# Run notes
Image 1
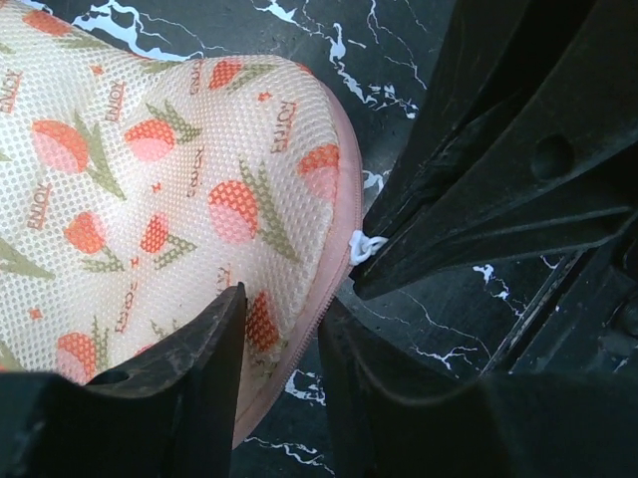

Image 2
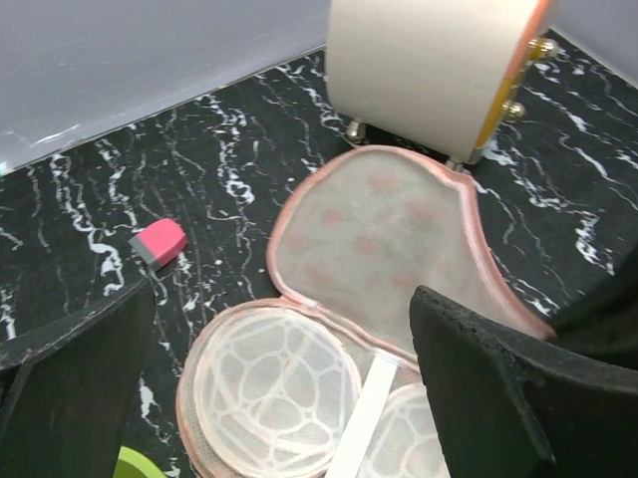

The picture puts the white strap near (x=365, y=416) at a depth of 14.6 inches.
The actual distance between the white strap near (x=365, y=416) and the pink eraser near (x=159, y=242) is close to 10.6 inches.
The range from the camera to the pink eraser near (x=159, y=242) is 17.7 inches.
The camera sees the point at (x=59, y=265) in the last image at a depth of 18.0 inches.
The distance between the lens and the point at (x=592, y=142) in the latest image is 21.8 inches.
